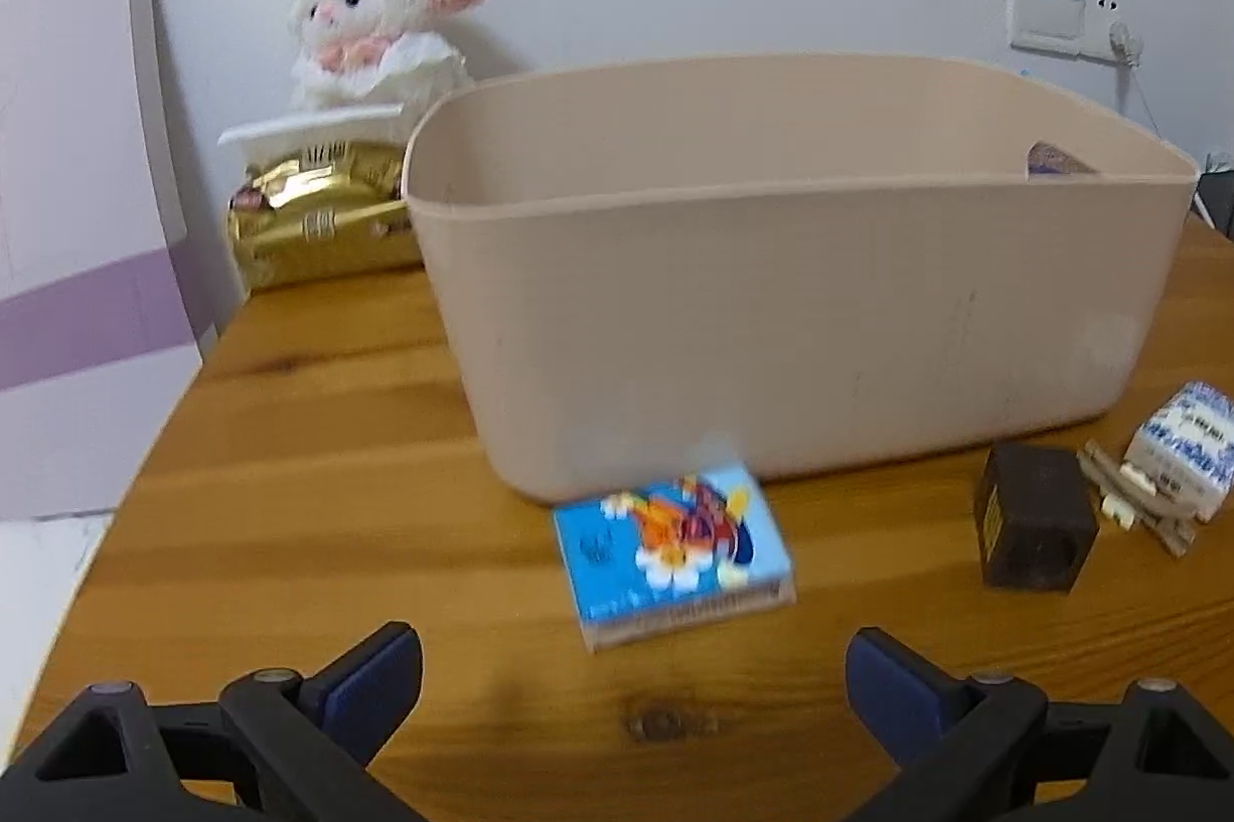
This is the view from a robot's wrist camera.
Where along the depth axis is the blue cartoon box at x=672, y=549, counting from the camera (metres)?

Close to 0.224 m.

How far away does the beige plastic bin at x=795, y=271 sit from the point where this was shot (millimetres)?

Estimated at 200 mm.

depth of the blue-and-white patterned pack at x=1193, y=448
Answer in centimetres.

Its depth is about 23.5 cm.

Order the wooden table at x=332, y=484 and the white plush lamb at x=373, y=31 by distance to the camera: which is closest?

Closer: the wooden table

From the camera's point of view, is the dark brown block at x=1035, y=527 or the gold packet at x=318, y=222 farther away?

My answer is the gold packet.

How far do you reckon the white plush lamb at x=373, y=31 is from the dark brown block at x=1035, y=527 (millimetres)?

approx 512 mm

